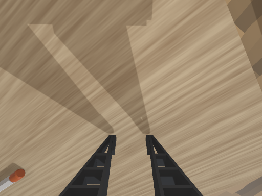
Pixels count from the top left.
**Question:** Taking depth into account, what's the distance between the point at 233,63 and the point at 169,148?
**Answer:** 0.078 m

**Question:** Okay, the point at 169,148 versus the point at 90,28: which one's closer to the camera?
**Answer:** the point at 90,28

**Question:** Under 0.05 m from the camera, the point at 175,40? (yes/no)
**Answer:** no

**Question:** Estimate depth: the point at 201,92.
**Answer:** 0.100 m

**Question:** Please identify which of the point at 233,63 and the point at 54,178 is nearest the camera.
**Answer:** the point at 233,63

**Question:** From the camera, how far is the point at 241,7?
**Answer:** 0.080 m

**Question:** Work out how far the point at 54,178 is from the point at 241,7.
**Answer:** 0.198 m

